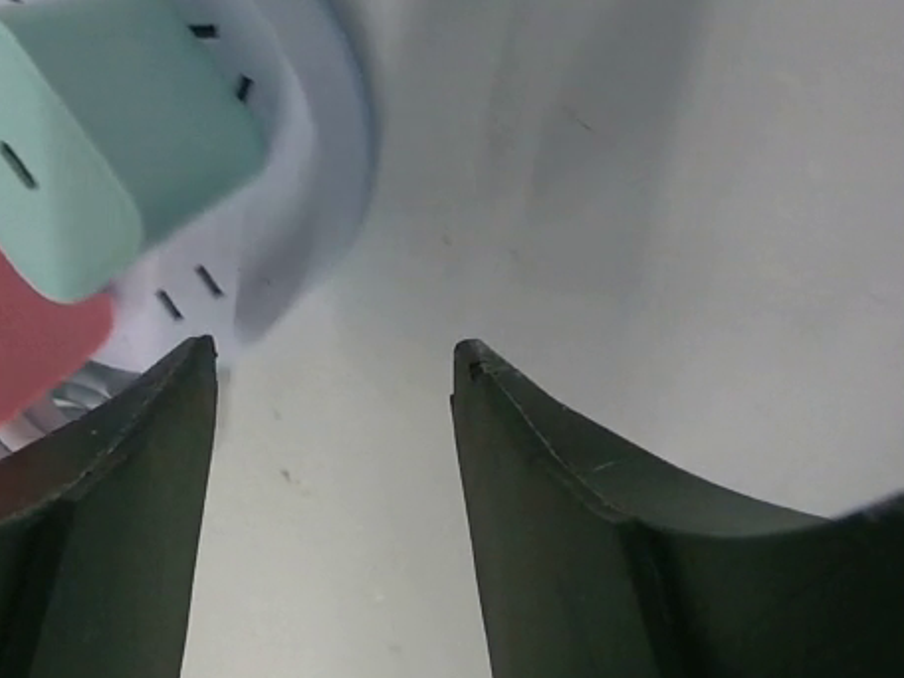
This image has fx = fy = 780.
Follow the gripper's pointing line: does it get within 4.9 cm of the teal charger at pixel (82, 121)? Return JSON.
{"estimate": false}

